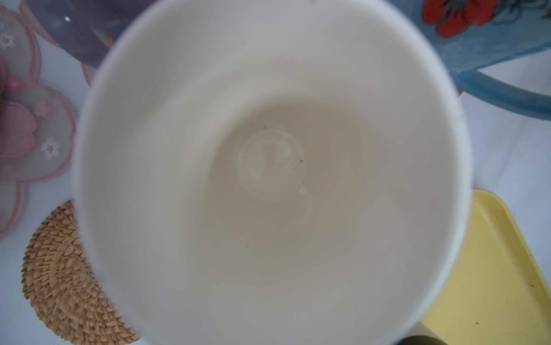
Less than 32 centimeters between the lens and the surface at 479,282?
yep
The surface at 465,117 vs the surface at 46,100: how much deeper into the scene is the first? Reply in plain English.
I'd say 2.5 centimeters.
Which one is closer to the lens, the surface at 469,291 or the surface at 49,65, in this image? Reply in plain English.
The surface at 49,65 is closest.
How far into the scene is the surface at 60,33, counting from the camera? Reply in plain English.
Around 7.5 centimeters.
